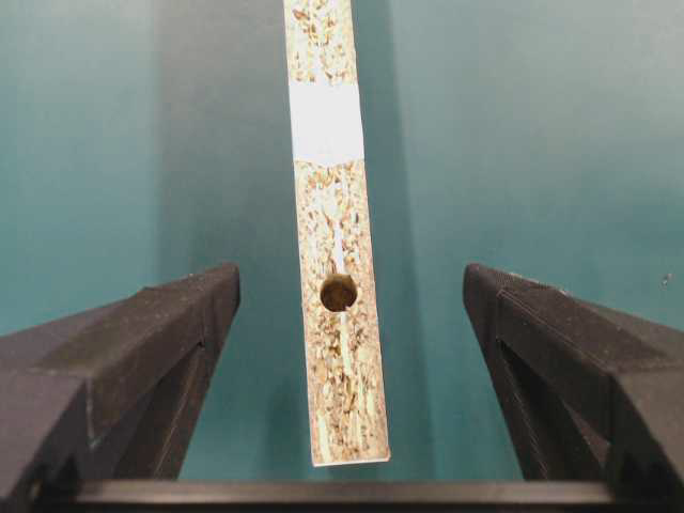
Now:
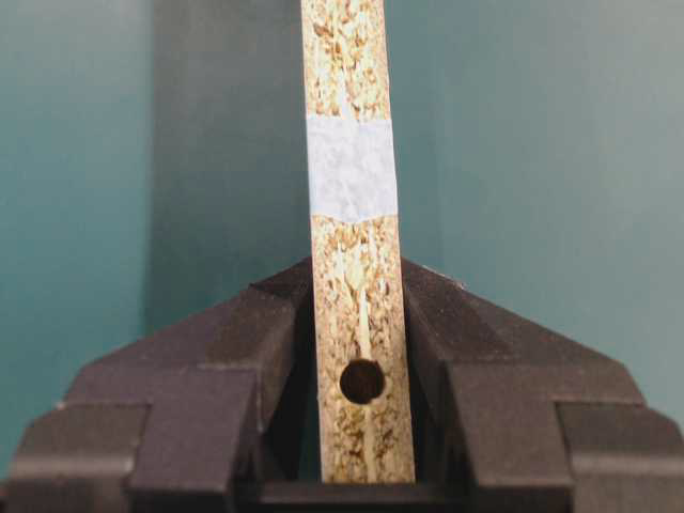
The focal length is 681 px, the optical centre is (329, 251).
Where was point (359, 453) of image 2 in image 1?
[336, 348]
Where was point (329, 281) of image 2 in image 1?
[309, 213]
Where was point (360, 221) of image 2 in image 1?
[334, 165]
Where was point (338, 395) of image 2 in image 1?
[318, 303]
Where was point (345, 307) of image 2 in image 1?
[323, 233]
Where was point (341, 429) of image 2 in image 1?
[321, 329]
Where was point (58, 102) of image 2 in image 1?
[78, 93]
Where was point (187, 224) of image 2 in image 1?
[191, 194]
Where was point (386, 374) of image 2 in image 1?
[357, 285]
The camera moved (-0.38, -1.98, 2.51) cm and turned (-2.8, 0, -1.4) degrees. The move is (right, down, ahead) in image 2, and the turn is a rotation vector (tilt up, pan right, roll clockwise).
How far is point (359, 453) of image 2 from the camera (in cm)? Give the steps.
Match in image 1: (336, 348)
Lens distortion: small
Without the rotation = (336, 348) rotated by (2.8, 0, 1.4) degrees = (334, 314)
Parallax in y = 314 - 453 = -139 px
Pixels from centre = 314 - 251 = 63 px
Depth = (focal length · move down - pixels from centre · move ahead) / parallax = (681 · (-1.98) - 63 · 2.51) / (-139) = (-1348.38 - 158.13) / (-139) = -1506.51 / (-139) = 10.8 cm
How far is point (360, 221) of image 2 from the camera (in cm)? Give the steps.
Match in image 1: (334, 165)
Lens distortion: small
Without the rotation = (334, 165) rotated by (2.8, 0, 1.4) degrees = (337, 131)
Parallax in y = 131 - 221 = -90 px
Pixels from centre = 131 - 251 = -120 px
Depth = (focal length · move down - pixels from centre · move ahead) / parallax = (681 · (-1.98) - (-120) · 2.51) / (-90) = (-1348.38 - (-301.2)) / (-90) = -1047.18 / (-90) = 11.6 cm
